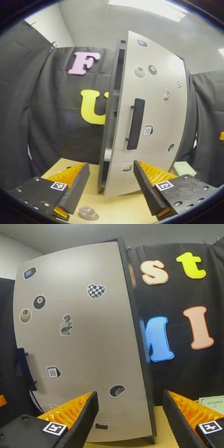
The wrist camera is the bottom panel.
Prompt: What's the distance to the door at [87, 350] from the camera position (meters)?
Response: 0.260 meters

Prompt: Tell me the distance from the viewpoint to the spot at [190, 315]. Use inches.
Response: 21.2 inches

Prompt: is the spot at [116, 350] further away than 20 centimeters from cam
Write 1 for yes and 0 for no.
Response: 1

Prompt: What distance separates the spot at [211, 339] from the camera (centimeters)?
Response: 52.5 centimeters

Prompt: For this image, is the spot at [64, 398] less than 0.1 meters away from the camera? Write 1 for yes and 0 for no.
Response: 0

